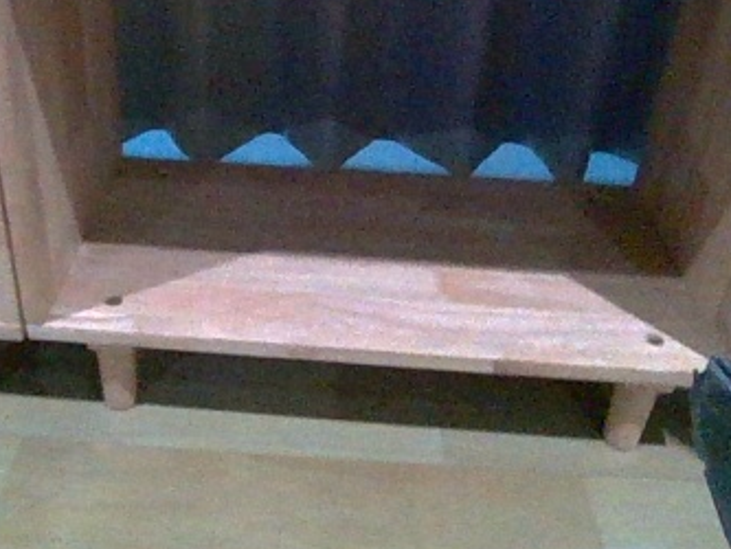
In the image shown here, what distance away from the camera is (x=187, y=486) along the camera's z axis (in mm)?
769

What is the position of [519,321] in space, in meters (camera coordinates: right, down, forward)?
(0.129, 0.039, 0.776)

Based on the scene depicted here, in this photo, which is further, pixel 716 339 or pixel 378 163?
pixel 378 163

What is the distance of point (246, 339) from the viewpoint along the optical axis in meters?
0.74

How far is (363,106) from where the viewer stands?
906 millimetres

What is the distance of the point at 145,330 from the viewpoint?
73.4cm

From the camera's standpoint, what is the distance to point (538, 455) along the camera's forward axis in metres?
0.83

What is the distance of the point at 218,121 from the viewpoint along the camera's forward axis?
89.8cm

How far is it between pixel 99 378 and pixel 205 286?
6.12 inches

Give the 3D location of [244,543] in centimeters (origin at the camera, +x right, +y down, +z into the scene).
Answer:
(-10.0, 22.0, 73.2)

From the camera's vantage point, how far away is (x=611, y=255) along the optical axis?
85.2 centimetres

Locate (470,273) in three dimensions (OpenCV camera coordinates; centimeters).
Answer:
(9.5, -0.2, 82.9)

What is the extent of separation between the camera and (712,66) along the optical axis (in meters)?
0.75

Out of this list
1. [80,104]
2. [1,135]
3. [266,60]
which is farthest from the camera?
[266,60]

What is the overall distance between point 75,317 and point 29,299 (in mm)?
52

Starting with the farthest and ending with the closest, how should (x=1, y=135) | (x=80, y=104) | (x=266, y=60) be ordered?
1. (x=266, y=60)
2. (x=80, y=104)
3. (x=1, y=135)

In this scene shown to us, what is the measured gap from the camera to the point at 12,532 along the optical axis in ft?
2.32

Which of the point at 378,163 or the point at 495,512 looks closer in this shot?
the point at 495,512

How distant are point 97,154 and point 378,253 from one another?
0.936 feet

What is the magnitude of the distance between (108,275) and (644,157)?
54.3cm

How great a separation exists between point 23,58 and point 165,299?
0.841 ft

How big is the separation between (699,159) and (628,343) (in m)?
0.17

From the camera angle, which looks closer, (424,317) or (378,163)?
(424,317)
